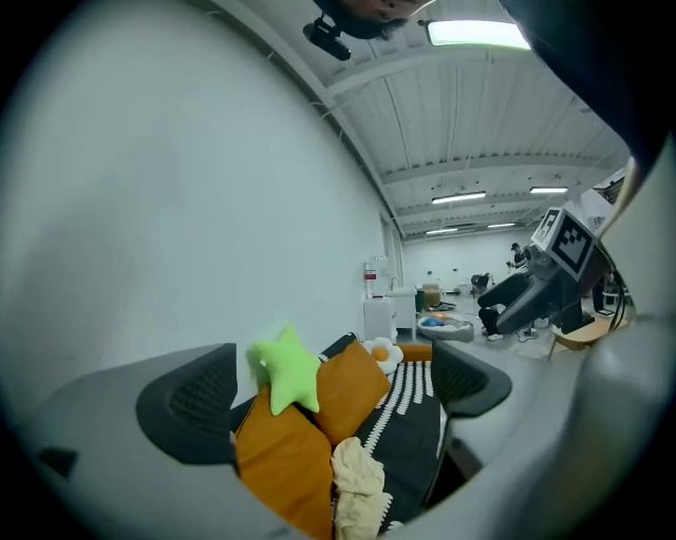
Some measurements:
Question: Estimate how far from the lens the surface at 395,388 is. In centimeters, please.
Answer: 86.9

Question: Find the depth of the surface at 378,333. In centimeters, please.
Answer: 167.7

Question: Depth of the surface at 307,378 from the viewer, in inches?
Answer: 23.9

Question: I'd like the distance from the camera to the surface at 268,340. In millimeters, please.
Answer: 636

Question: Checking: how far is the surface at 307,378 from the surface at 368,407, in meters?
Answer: 0.372

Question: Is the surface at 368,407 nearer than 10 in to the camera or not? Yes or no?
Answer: No.

